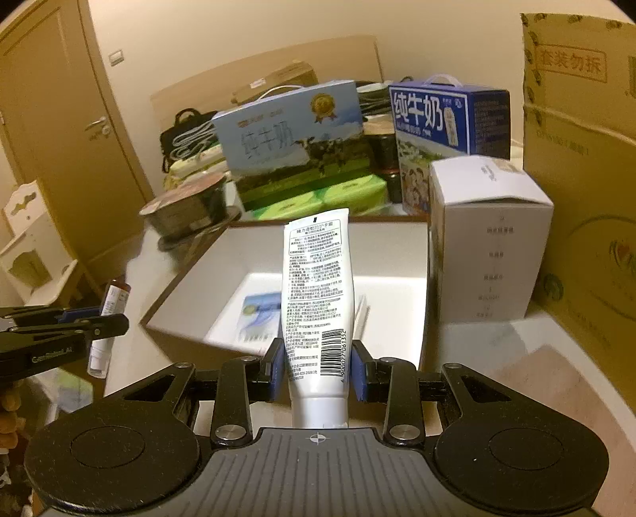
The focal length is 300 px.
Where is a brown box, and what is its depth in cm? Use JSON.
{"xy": [174, 339], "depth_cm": 31.0}
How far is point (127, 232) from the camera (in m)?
1.63
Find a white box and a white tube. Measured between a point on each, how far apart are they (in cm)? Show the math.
White box: at (489, 242), depth ≈ 28.8 cm
White tube: at (315, 294), depth ≈ 14.6 cm
Difference in the image plane ≈ 19.4 cm
Depth difference = 28.8 - 14.6 = 14.2 cm
Total distance = √(difference in the image plane² + depth difference²) = √(19.4² + 14.2²) = 24.0 cm
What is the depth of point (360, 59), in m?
1.41
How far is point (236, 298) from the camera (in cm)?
52.3
